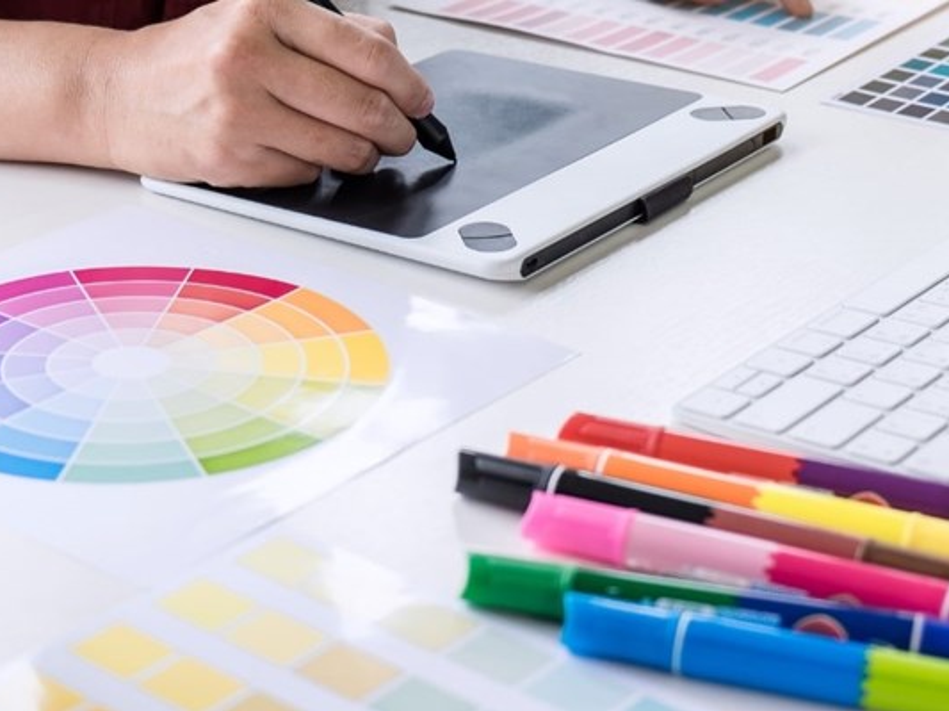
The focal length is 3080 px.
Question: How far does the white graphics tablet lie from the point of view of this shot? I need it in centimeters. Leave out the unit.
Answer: 114.3

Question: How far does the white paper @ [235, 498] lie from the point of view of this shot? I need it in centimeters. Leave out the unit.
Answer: 91.9

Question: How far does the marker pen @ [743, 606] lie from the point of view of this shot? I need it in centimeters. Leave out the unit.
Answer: 84.1

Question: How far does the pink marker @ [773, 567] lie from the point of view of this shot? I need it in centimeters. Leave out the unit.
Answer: 85.4

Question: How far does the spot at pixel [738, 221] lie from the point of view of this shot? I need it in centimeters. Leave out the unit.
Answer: 112.6

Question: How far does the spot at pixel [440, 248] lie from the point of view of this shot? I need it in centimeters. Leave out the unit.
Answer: 107.0

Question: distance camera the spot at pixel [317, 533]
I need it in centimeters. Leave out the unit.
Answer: 90.1

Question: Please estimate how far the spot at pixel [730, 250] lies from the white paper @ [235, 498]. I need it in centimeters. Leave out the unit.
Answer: 25.8

